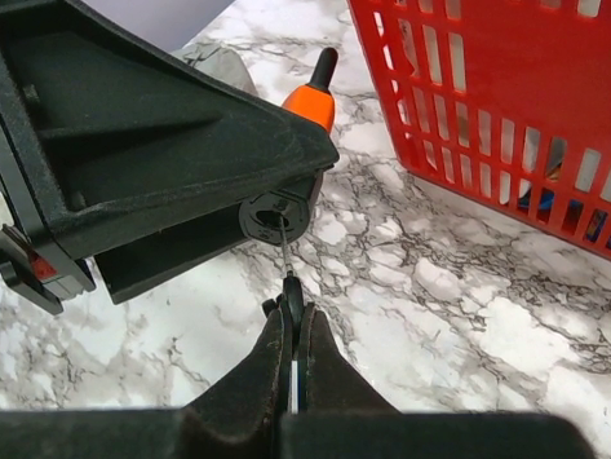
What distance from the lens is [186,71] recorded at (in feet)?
0.478

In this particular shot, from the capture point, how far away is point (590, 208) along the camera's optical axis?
0.980 ft

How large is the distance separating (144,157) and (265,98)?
1.257ft

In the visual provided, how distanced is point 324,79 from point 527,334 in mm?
235

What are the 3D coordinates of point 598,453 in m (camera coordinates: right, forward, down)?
(0.170, 0.278, 0.129)

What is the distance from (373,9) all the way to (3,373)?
0.379 m

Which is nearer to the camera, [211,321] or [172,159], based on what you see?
[172,159]

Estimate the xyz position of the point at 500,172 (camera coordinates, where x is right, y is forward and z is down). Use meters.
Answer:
(0.128, 0.329, -0.037)

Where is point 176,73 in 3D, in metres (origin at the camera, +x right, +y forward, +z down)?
(-0.036, 0.146, -0.044)

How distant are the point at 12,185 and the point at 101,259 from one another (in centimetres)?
7.3

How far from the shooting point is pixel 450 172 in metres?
0.371

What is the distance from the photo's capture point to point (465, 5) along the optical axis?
0.782 feet

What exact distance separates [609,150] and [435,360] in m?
0.162

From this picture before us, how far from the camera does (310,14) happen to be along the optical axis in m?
0.560

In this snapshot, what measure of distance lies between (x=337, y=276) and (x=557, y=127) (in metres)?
0.181

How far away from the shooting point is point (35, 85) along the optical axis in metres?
0.132

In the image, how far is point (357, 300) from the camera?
365 mm

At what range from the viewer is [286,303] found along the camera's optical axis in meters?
0.146

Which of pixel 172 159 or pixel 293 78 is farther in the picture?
pixel 293 78

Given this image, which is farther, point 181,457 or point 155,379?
point 155,379

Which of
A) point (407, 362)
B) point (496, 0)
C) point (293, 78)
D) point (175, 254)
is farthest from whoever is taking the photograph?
point (293, 78)

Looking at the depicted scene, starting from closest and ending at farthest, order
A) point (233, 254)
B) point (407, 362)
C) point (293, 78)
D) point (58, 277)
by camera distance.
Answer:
1. point (58, 277)
2. point (407, 362)
3. point (233, 254)
4. point (293, 78)

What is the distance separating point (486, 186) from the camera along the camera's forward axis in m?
0.356
